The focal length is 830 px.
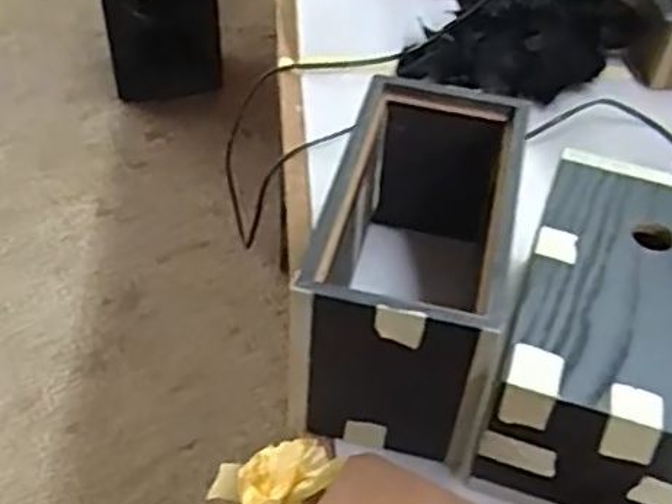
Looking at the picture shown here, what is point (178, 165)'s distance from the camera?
70.79 inches

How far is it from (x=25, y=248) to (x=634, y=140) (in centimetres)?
125.0

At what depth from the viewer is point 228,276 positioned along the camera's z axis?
5.152ft

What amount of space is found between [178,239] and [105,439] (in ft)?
1.511

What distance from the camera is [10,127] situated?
6.208 feet

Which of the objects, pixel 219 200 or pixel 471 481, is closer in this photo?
pixel 471 481

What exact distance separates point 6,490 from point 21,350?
0.848ft

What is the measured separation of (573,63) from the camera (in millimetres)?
779

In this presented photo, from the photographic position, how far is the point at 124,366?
55.98 inches

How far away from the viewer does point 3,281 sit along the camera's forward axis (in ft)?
5.144

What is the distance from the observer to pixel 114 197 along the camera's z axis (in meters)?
1.718

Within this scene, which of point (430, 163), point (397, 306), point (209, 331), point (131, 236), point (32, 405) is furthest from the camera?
point (131, 236)

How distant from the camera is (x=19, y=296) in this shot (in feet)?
5.039

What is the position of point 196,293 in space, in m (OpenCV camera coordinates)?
(-0.262, 0.078, 1.550)

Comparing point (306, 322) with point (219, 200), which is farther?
point (219, 200)

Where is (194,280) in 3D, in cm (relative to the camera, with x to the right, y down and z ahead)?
(-26.8, 5.4, 157.3)

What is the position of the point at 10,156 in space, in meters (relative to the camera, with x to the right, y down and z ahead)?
(-0.708, -0.207, 1.820)

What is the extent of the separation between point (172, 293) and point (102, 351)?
0.586 ft

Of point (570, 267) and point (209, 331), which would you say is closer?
point (570, 267)

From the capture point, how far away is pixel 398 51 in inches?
32.10

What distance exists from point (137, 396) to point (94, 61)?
99.6 cm

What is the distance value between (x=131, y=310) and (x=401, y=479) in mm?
1131

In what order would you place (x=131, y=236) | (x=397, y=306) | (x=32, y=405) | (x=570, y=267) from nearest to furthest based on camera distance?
1. (x=397, y=306)
2. (x=570, y=267)
3. (x=32, y=405)
4. (x=131, y=236)
